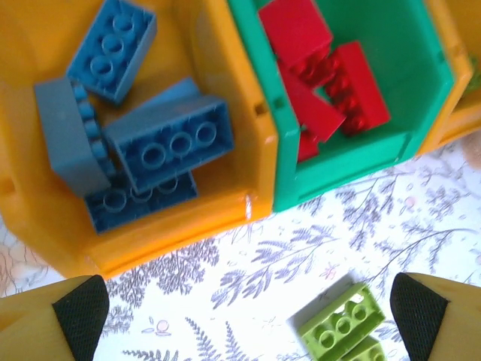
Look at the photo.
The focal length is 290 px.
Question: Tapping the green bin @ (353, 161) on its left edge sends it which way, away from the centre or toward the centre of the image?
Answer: away from the centre

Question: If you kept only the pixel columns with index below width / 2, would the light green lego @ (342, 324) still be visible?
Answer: no

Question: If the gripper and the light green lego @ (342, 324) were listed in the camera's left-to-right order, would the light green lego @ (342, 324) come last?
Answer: yes

